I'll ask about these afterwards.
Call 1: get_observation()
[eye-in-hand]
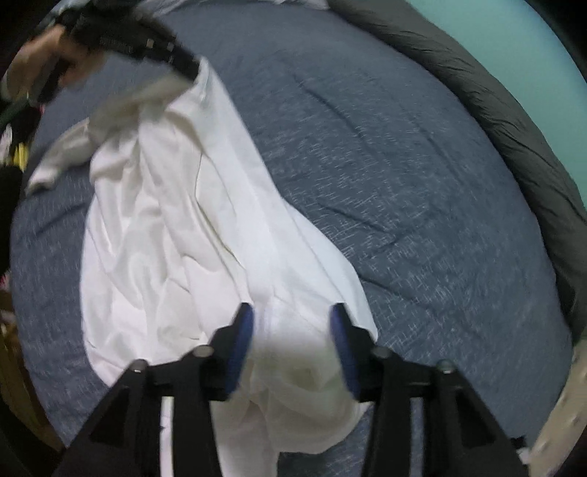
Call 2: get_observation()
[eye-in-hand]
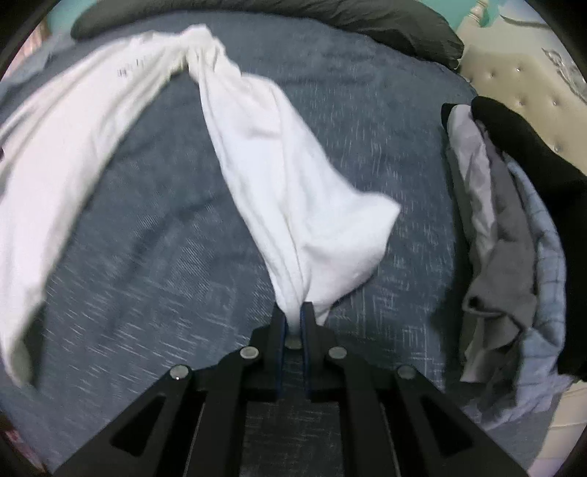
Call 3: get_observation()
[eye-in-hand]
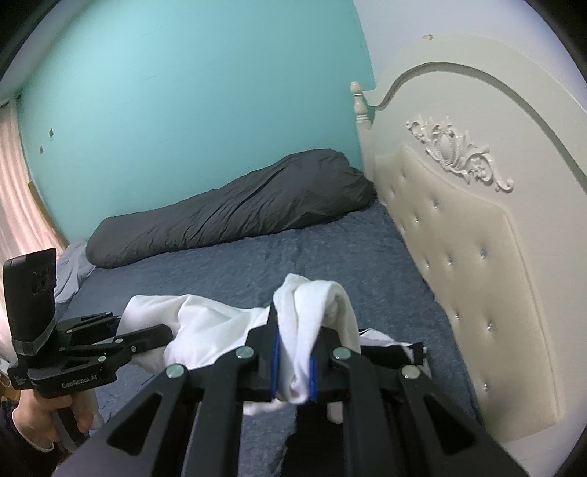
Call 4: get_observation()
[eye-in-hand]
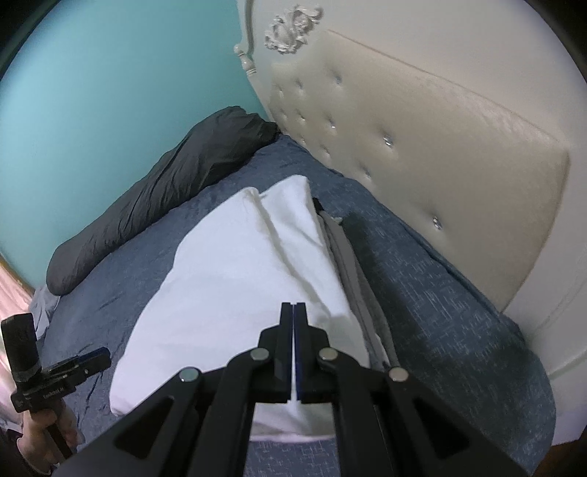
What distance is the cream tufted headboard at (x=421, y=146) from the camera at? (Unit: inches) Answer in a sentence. The cream tufted headboard at (x=421, y=146) sits about 7.9 inches away.
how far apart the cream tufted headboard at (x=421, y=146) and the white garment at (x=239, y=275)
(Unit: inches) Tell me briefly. roughly 9.4 inches
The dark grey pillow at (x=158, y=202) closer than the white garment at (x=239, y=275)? Nope
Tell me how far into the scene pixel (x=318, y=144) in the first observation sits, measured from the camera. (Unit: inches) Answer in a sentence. I'd estimate 10.2 inches.
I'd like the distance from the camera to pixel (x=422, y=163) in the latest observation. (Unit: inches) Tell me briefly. 8.6 inches from the camera.
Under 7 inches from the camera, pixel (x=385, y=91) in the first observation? Nope
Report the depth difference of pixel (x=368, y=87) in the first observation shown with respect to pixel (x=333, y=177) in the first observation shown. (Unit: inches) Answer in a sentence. The gap is 3.9 inches.
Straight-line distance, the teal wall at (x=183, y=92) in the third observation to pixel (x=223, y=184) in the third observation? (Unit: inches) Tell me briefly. Roughly 22.7 inches in a straight line.
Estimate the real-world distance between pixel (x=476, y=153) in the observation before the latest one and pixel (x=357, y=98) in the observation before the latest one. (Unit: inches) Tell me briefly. Around 30.2 inches, point to point.
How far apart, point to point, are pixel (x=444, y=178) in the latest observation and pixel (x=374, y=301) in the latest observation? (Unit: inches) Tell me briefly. Looks like 6.8 inches.
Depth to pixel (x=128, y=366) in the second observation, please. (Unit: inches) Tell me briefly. Roughly 3.8 inches from the viewpoint.
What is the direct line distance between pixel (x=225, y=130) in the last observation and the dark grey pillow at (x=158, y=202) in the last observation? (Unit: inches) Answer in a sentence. I get 17.6 inches.
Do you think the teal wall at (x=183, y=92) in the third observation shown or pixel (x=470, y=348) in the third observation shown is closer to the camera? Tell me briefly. Going with pixel (x=470, y=348) in the third observation shown.
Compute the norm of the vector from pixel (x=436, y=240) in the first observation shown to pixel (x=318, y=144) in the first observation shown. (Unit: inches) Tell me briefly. About 7.6 inches.
